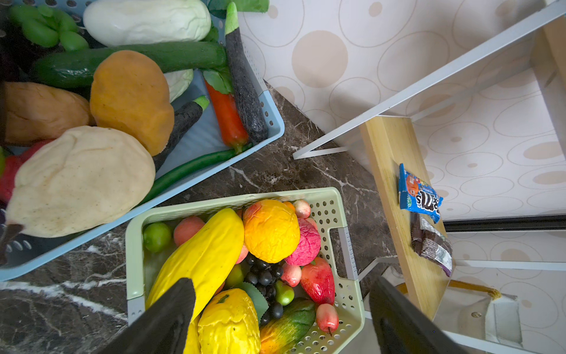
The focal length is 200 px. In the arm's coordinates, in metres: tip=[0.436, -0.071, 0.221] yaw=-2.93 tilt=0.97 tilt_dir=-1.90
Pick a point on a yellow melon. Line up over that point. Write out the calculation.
Yellow melon: pixel (208, 254)
Where the gripper would land: (200, 271)
Error right in the picture ~ 0.006 m
Error up in the picture ~ 0.013 m
Picture right, in the arm's axes = (cos(yaw), sin(yaw)) = (cos(-2.93), sin(-2.93)) = (-0.978, -0.210)
Picture up, in the arm's axes = (-sin(yaw), cos(yaw)) = (0.210, -0.978)
Move = error right * picture right + error up * picture up = 0.006 * (-0.978, -0.210) + 0.013 * (0.210, -0.978) = (-0.003, -0.014) m
New position = tip + move = (0.436, -0.071) + (-0.003, -0.014) = (0.433, -0.085) m
Length of the move = sqrt((-0.003)**2 + (-0.014)**2) = 0.014 m
Already lined up (within 0.02 m)? 0.014 < 0.02, so yes
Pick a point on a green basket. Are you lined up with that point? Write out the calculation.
Green basket: pixel (135, 245)
Where the gripper would land: (200, 271)
Error right in the picture ~ -0.055 m
Error up in the picture ~ 0.022 m
Picture right, in the arm's axes = (cos(yaw), sin(yaw)) = (cos(-2.93), sin(-2.93)) = (-0.978, -0.210)
Picture up, in the arm's axes = (-sin(yaw), cos(yaw)) = (0.210, -0.978)
Move = error right * picture right + error up * picture up = -0.055 * (-0.978, -0.210) + 0.022 * (0.210, -0.978) = (0.058, -0.010) m
New position = tip + move = (0.436, -0.071) + (0.058, -0.010) = (0.494, -0.081) m
Length of the move = sqrt(0.058**2 + (-0.010)**2) = 0.059 m
Lined up (within 0.02 m)? 0.059 >= 0.02, so no
